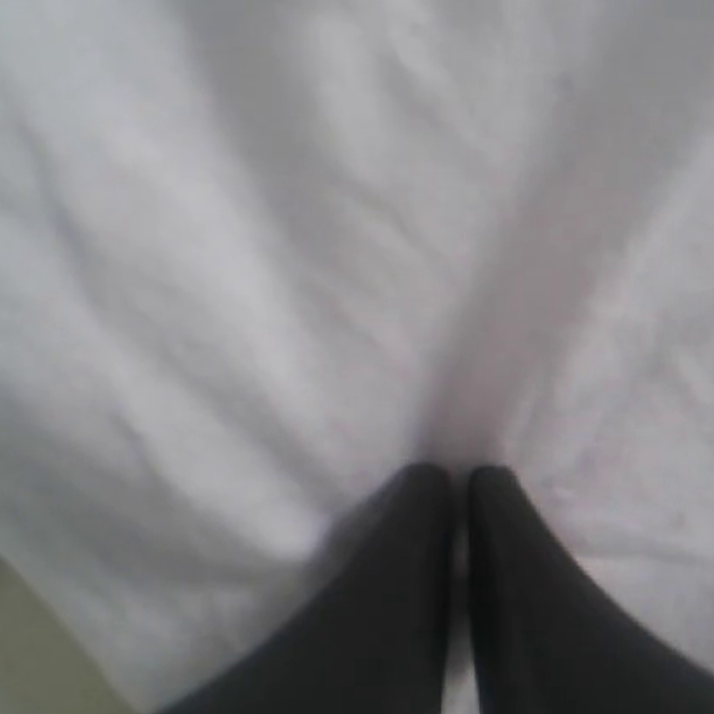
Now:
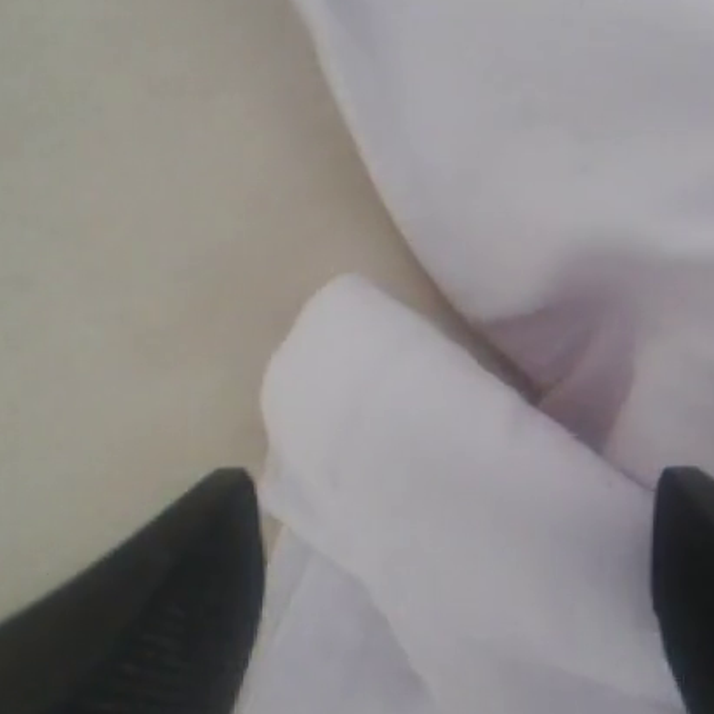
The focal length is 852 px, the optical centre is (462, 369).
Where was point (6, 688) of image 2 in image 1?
on the gripper
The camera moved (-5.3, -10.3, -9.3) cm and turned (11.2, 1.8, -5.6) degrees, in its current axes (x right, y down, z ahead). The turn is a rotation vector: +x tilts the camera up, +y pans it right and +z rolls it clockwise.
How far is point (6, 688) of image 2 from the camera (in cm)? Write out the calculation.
Same point in image 1: it moves with the camera, so can't triangulate
Depth ≈ 7.1 cm
